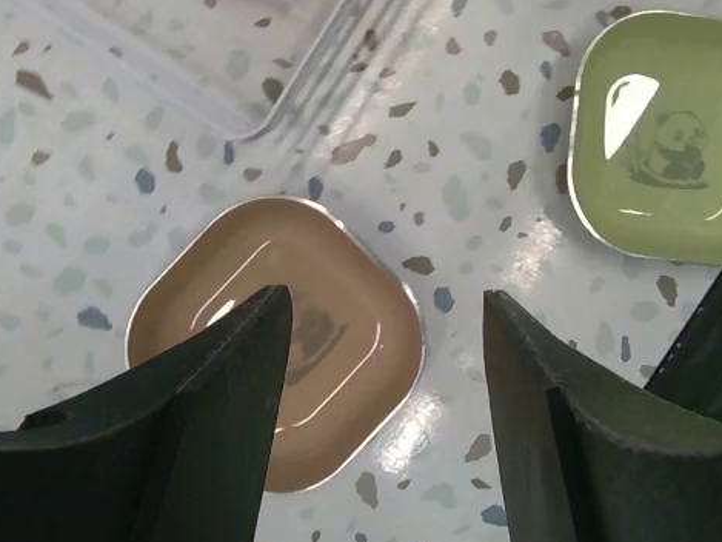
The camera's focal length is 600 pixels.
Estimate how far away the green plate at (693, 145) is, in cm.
35.6
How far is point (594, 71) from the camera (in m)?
0.369
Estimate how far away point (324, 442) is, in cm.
34.5
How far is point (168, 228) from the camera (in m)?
0.365
